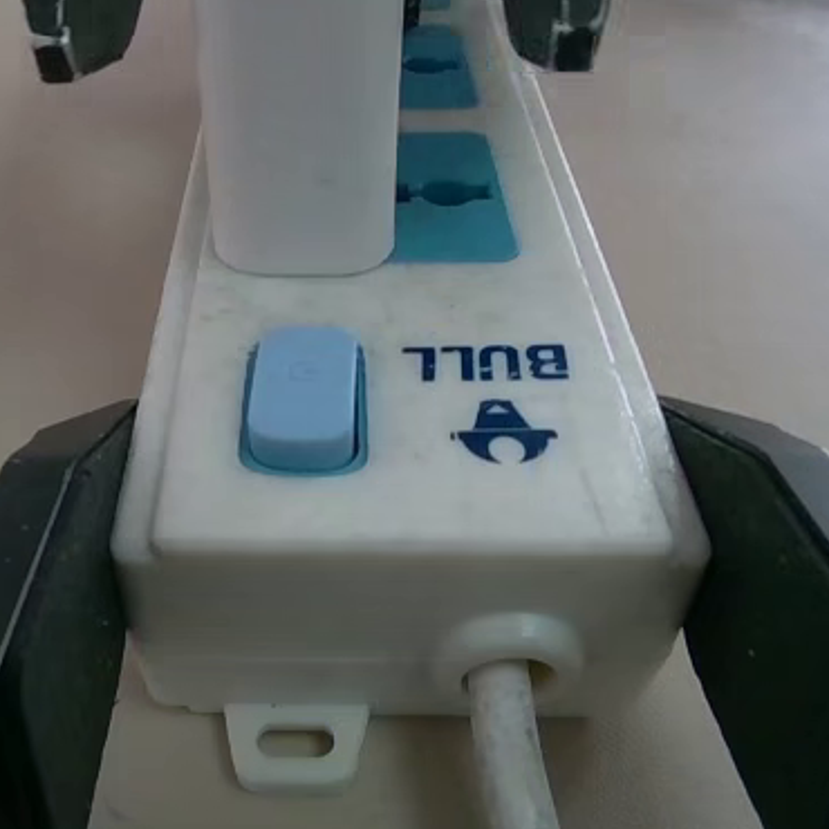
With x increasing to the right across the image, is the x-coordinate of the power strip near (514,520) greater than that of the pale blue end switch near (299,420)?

yes

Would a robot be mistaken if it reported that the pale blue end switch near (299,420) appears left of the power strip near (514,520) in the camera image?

no

